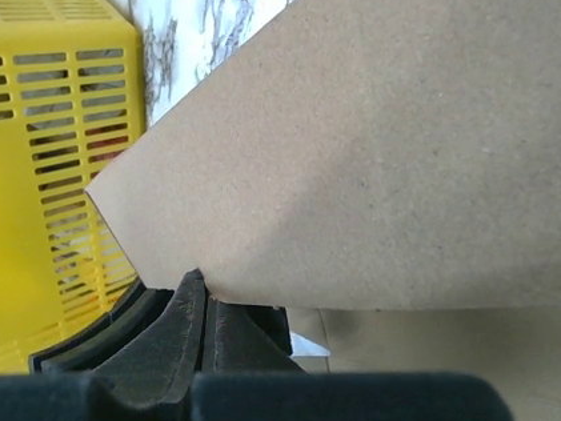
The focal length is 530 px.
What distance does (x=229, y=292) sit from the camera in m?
0.141

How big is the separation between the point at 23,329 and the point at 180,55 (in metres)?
0.350

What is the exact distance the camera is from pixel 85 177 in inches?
19.21

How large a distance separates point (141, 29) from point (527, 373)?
15.83 inches

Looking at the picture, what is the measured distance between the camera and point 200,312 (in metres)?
0.111

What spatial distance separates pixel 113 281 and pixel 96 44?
275mm

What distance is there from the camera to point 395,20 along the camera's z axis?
0.290 ft

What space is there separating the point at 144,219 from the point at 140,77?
12.71 inches

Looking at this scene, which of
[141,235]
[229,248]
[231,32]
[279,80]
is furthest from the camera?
[231,32]

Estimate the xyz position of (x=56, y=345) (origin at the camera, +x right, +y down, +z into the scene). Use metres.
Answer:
(-0.095, 0.058, 0.214)

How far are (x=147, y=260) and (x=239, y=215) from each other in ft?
0.256

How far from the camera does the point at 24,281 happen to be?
507 mm

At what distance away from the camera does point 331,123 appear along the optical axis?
0.102 meters

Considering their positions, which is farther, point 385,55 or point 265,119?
point 265,119

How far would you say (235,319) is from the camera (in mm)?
107

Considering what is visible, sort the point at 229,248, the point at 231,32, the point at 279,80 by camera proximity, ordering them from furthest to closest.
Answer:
1. the point at 231,32
2. the point at 229,248
3. the point at 279,80

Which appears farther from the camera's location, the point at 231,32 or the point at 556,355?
the point at 231,32

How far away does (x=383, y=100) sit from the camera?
92 millimetres

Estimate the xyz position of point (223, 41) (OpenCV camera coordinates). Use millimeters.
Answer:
(-36, -105, 327)

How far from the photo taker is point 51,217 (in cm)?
48.9

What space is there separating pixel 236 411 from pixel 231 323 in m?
0.072

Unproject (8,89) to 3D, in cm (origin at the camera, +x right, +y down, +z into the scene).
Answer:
(-21.7, -9.6, 39.9)

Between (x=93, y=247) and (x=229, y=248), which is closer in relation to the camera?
(x=229, y=248)
